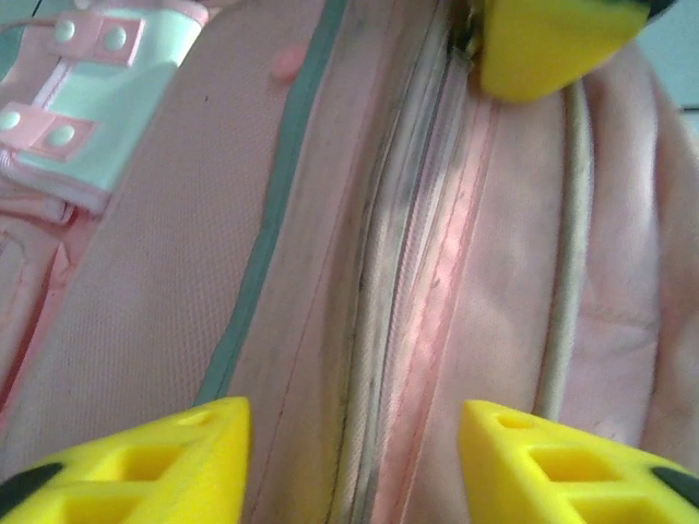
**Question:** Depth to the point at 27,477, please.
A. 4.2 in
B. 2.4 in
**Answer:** B.

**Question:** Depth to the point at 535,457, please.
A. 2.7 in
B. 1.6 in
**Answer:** A.

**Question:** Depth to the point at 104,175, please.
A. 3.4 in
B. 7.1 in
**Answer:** B.

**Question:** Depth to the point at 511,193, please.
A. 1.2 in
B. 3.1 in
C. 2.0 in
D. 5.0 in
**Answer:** D.

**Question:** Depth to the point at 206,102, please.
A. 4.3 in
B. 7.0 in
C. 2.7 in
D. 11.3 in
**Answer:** B.

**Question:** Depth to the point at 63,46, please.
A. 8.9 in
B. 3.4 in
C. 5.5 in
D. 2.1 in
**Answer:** A.

